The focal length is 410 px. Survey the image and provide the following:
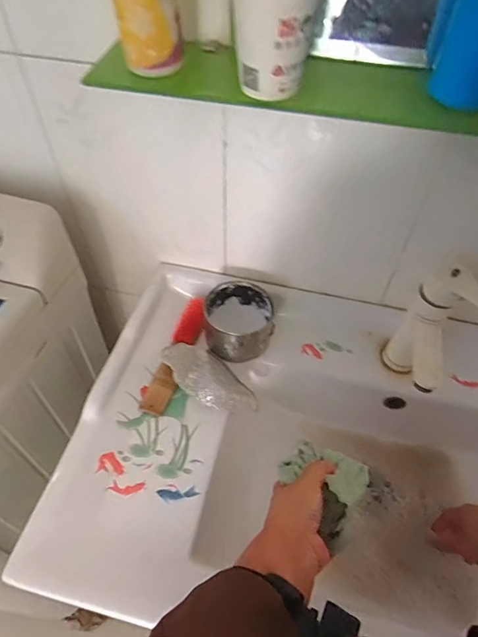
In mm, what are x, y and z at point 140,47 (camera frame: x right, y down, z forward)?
(-85, -234, 354)

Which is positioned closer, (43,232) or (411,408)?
(43,232)

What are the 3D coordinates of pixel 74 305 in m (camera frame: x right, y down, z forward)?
(-0.258, -0.021, 0.645)

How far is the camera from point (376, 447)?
663 millimetres

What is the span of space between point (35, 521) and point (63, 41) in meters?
0.526

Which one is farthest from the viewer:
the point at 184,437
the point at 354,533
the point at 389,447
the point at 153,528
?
the point at 389,447

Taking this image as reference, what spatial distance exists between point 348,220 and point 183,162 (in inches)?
9.24

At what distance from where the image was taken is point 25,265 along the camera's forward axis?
55.2 cm

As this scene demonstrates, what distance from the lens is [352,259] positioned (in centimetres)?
60.4

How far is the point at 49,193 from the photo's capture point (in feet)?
2.090

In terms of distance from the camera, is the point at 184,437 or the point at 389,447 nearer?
the point at 184,437

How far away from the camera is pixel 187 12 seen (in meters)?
0.402

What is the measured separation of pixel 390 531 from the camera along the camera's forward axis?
590 mm

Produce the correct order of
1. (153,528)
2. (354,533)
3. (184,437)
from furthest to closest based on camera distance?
1. (354,533)
2. (184,437)
3. (153,528)

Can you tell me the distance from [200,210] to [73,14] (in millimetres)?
261

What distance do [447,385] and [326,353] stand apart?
0.583ft

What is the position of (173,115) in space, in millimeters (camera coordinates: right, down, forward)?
(-78, -242, 487)

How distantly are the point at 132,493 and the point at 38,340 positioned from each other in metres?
0.241

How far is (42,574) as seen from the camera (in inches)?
16.60

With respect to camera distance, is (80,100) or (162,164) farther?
(162,164)

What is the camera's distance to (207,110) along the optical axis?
0.470 m

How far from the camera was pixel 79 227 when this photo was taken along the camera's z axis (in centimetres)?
67.8

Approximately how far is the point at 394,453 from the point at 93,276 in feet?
1.951
